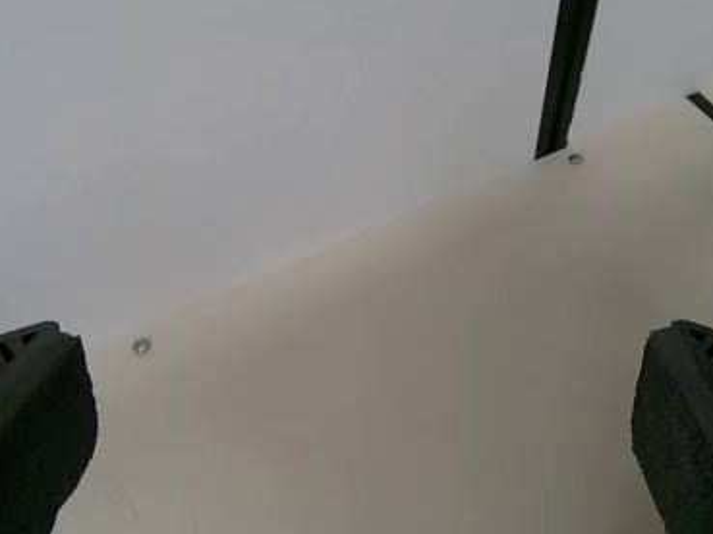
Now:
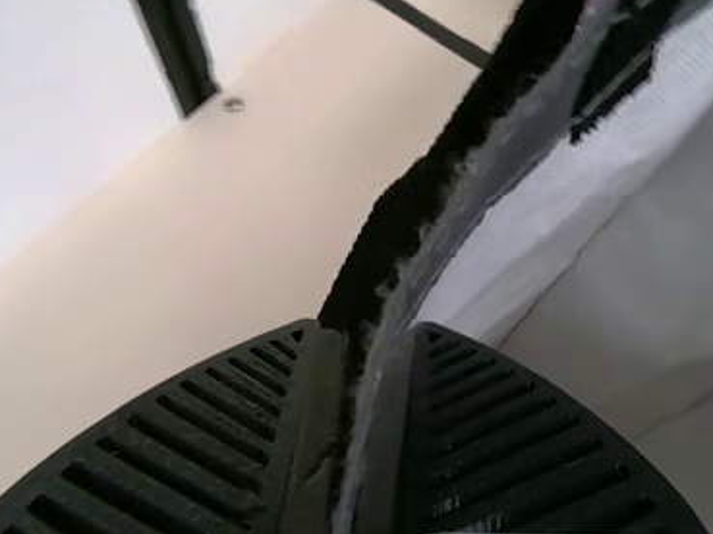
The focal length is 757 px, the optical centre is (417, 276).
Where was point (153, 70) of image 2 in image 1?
[535, 114]
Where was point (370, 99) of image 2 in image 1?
[686, 184]
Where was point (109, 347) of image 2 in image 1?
[444, 305]
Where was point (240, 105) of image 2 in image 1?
[580, 161]
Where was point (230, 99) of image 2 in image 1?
[574, 155]
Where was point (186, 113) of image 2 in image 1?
[538, 155]
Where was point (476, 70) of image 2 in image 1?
out of view
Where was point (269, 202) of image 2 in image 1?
[590, 237]
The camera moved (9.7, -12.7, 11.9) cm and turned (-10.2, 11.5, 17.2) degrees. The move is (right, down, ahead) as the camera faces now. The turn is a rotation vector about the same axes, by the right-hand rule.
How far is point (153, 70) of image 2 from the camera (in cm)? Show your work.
Match in image 1: (535, 114)
Lens distortion: small
With the camera's turn undone = (535, 114) rotated by (10.2, -11.5, -17.2) degrees = (309, -38)
Parallax in x = 309 − 153 = 156 px
Pixels from centre = 309 − 417 = -108 px
Depth = (focal length × move right − pixels from centre × move ahead) / parallax = (757 × 9.7 − (-108) × 11.9) / 156 = (7342.9 − (-1285.2)) / 156 = 8628.1 / 156 = 55.3 cm
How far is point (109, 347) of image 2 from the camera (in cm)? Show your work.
Match in image 1: (444, 305)
Lens distortion: small
With the camera's turn undone = (444, 305) rotated by (10.2, -11.5, -17.2) degrees = (279, 184)
Parallax in x = 279 − 109 = 170 px
Pixels from centre = 279 − 417 = -138 px
Depth = (focal length × move right − pixels from centre × move ahead) / parallax = (757 × 9.7 − (-138) × 11.9) / 170 = (7342.9 − (-1642.2)) / 170 = 8985.1 / 170 = 52.9 cm
